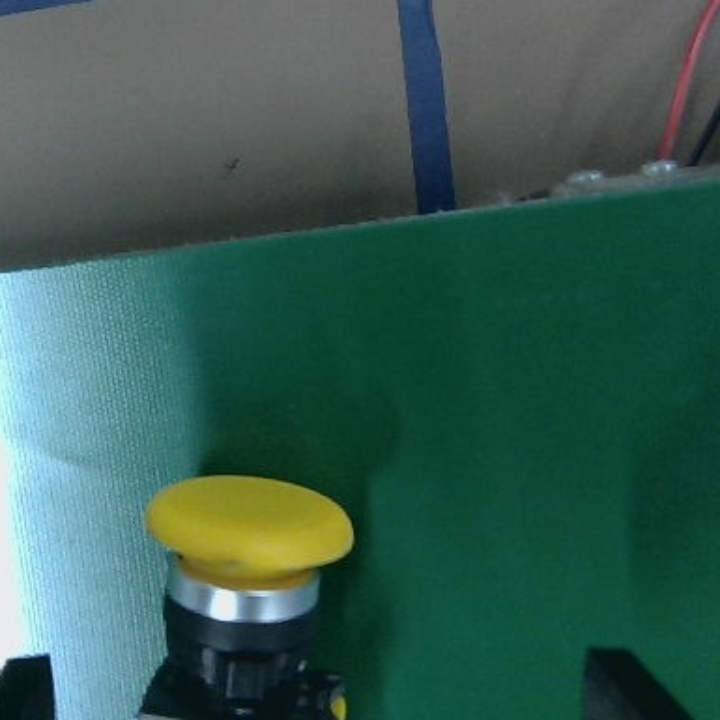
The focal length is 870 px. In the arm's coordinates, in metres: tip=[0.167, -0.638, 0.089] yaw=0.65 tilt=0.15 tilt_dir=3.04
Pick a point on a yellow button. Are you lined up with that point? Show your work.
Yellow button: pixel (238, 532)
Going straight down, the gripper lands at: (315, 648)
Offset right in the image ≈ -0.013 m
Offset up in the image ≈ 0.025 m
Image right, in the arm's axes = (cos(yaw), sin(yaw)) = (cos(0.65), sin(0.65)) = (0.796, 0.605)
Image up, in the arm's axes = (-sin(yaw), cos(yaw)) = (-0.605, 0.796)
Move = offset right × image right + offset up × image up = -0.013 × (0.796, 0.605) + 0.025 × (-0.605, 0.796) = (-0.025, 0.012) m
Goal = tip + move = (0.167, -0.638) + (-0.025, 0.012) = (0.142, -0.626) m
Distance to move = √((-0.025)² + 0.012²) = 0.028 m
Lined up (within 0.02 m)? 0.028 ≥ 0.02, so no
